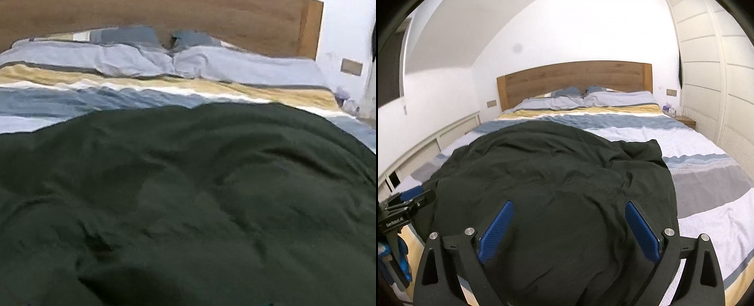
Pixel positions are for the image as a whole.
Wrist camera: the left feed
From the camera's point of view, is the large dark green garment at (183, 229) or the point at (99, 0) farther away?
point at (99, 0)
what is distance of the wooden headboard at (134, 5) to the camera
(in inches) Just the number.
58.1
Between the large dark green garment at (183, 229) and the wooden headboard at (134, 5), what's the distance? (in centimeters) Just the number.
150.9
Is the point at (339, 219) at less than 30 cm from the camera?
Yes.
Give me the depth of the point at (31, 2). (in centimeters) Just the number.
136.5
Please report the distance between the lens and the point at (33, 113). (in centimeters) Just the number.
76.2
